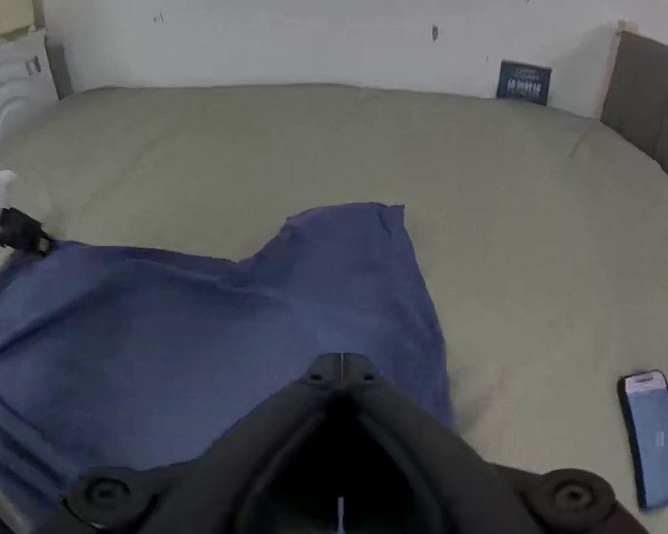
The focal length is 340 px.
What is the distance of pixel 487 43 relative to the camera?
79.5 cm

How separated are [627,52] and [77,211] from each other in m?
1.375

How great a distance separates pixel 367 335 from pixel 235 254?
0.675ft

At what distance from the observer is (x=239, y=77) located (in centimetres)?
101.5

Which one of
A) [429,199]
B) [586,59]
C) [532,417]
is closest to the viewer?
[532,417]

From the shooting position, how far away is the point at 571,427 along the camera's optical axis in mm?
247

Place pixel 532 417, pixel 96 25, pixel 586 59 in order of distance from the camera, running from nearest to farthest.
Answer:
pixel 532 417 < pixel 586 59 < pixel 96 25

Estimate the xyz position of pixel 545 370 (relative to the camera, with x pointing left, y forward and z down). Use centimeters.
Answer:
(-20.8, 29.0, 11.2)

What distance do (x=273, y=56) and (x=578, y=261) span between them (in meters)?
1.037

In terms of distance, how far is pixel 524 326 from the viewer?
32.6cm

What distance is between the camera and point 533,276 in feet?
1.216

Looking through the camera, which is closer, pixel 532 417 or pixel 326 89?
pixel 532 417

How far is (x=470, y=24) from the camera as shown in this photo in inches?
30.17

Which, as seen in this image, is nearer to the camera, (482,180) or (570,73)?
(482,180)

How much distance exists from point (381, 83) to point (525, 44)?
1.593 ft

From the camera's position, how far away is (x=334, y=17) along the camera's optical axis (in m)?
0.829

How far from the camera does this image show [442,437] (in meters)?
0.070

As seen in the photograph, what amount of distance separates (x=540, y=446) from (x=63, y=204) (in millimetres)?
765

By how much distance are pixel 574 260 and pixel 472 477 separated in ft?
1.436

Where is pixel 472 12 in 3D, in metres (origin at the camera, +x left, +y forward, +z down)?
(-0.409, 0.739, -0.731)

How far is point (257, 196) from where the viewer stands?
1.631 ft

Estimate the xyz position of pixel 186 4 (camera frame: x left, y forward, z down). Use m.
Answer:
(0.523, 0.843, -0.868)

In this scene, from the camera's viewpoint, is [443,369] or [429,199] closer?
[443,369]
